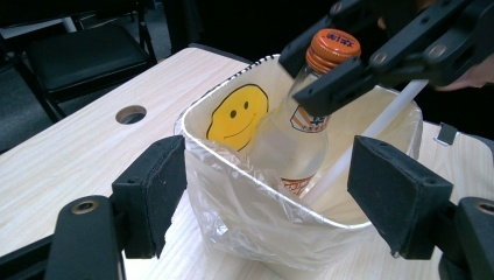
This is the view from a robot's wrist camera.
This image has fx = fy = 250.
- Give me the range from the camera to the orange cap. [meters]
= 0.136
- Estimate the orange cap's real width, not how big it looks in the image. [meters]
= 0.028
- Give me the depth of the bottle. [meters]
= 0.190
